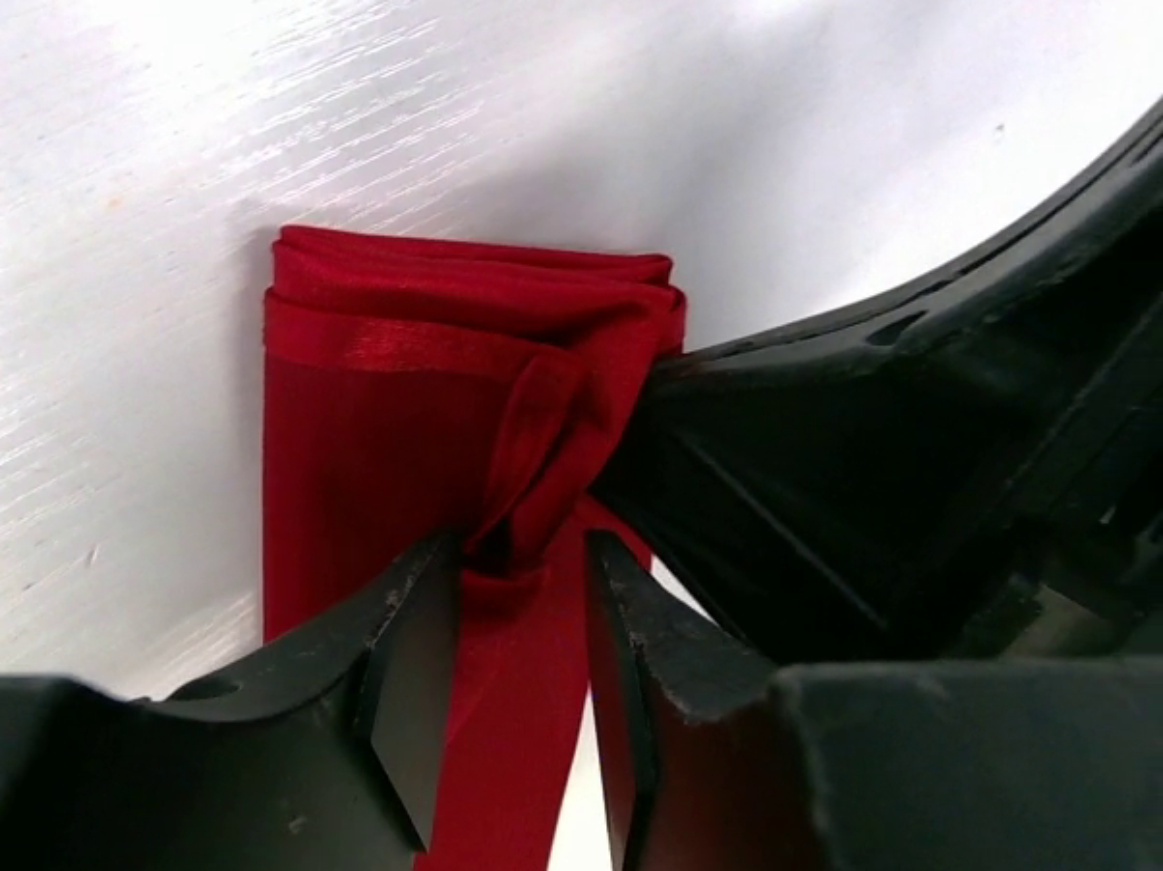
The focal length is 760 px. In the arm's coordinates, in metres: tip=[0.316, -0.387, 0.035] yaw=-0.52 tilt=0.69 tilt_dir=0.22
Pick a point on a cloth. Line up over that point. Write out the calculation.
Cloth: at (453, 383)
Spot straight below the gripper: (520, 539)
Error right in the image ≈ -0.009 m
Error up in the image ≈ 0.033 m
Image right, in the arm's axes = (cos(yaw), sin(yaw)) = (cos(-0.52), sin(-0.52)) = (0.868, -0.497)
Image up, in the arm's axes = (-sin(yaw), cos(yaw)) = (0.497, 0.868)
Move = error right * image right + error up * image up = -0.009 * (0.868, -0.497) + 0.033 * (0.497, 0.868) = (0.009, 0.033) m
New position = tip + move = (0.316, -0.387) + (0.009, 0.033) = (0.325, -0.354) m
Length of the move = sqrt(0.009^2 + 0.033^2) = 0.034 m
Lined up before the move (within 0.02 m)? 0.034 >= 0.02, so no
